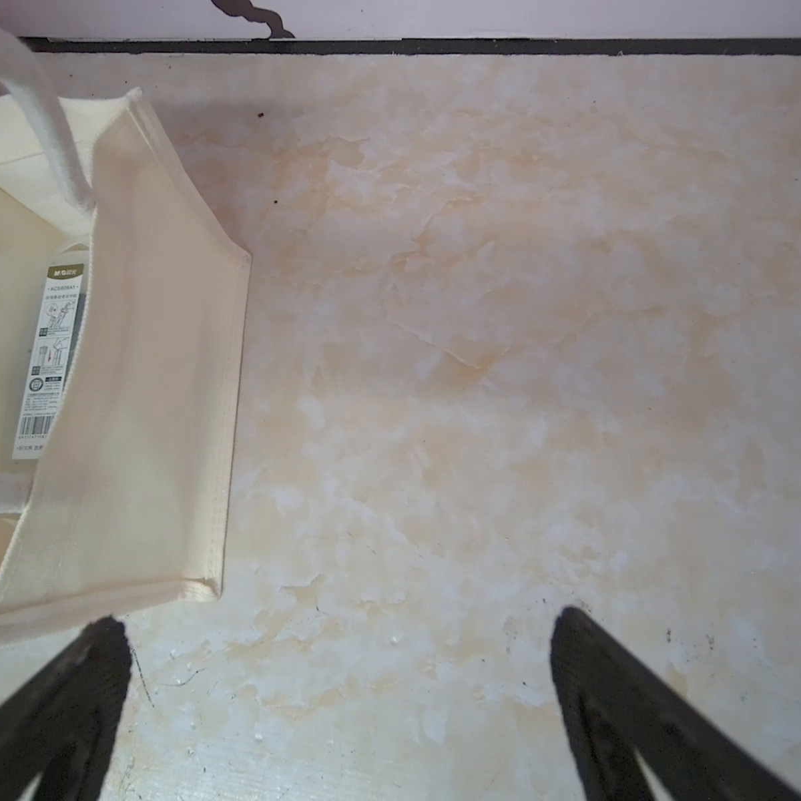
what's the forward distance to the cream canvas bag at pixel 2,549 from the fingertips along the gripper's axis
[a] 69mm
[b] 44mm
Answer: [a] 69mm
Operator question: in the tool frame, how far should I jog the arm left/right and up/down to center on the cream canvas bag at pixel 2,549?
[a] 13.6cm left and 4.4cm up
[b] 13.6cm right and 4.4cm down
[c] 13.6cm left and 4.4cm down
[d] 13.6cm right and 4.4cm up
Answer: [c] 13.6cm left and 4.4cm down
